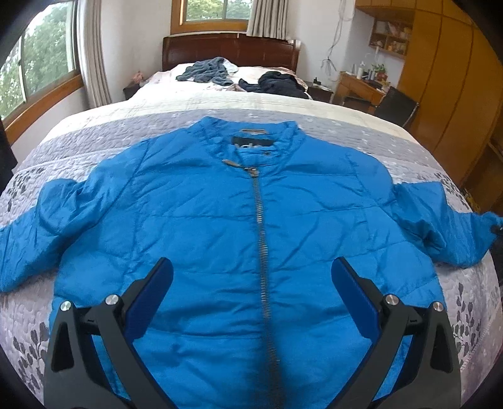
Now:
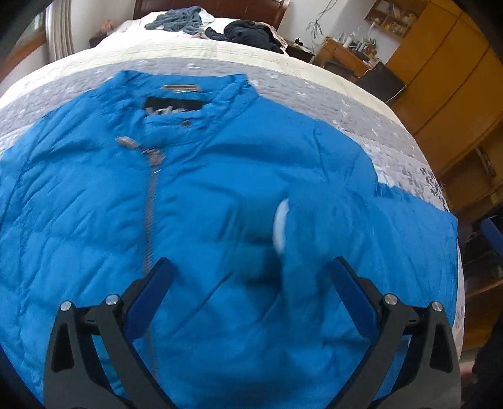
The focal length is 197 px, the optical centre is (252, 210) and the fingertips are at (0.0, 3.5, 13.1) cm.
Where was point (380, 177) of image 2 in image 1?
[396, 181]
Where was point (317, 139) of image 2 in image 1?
[348, 158]
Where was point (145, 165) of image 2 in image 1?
[248, 176]
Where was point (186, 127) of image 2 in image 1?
[268, 155]
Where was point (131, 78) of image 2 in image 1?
[214, 122]
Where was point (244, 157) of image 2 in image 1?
[307, 172]
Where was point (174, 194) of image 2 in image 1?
[271, 191]
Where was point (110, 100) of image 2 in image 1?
[206, 136]
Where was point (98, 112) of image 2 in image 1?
[199, 143]
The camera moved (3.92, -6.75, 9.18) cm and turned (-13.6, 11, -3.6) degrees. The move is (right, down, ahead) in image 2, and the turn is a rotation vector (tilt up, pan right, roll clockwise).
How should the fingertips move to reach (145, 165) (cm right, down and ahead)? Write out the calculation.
Match in image 1: (248, 176)
Lens distortion: too large to triangulate
Estimated depth ~ 13.9 cm
Right of the camera ~ -8.6 cm
Down from the camera ~ -3.6 cm
From the fingertips = (right, down, depth) - fingertips = (-8.6, -3.6, 13.9) - (0.0, 3.5, 13.1) = (-8.6, -7.1, 0.8) cm
Between the fingers? no
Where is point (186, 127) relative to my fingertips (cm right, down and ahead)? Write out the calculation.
Match in image 1: (268, 155)
Lens distortion: too large to triangulate
Estimated depth ~ 16.4 cm
Right of the camera ~ -6.1 cm
Down from the camera ~ -7.6 cm
From the fingertips = (right, down, depth) - fingertips = (-6.1, -7.6, 16.4) - (0.0, 3.5, 13.1) = (-6.1, -11.1, 3.3) cm
Between the fingers? no
